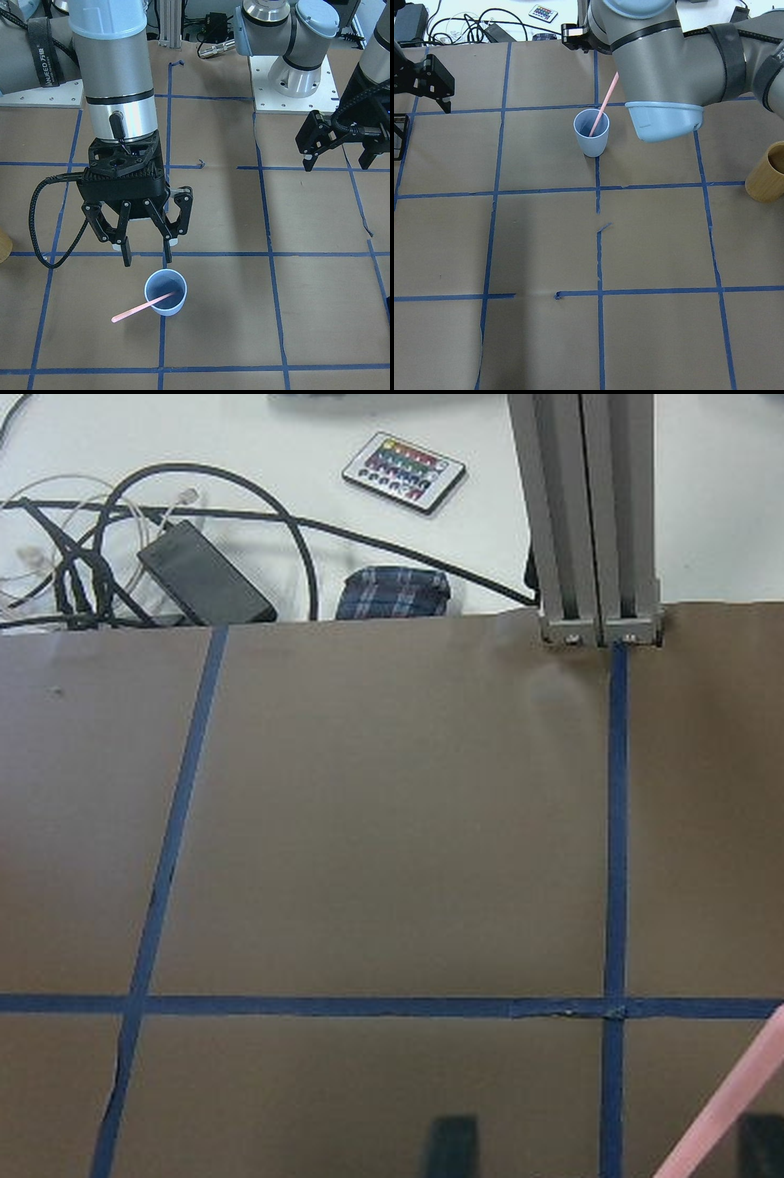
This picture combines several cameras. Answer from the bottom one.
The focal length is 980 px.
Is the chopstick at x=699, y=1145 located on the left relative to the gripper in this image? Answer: No
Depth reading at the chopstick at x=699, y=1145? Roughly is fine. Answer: 22 cm
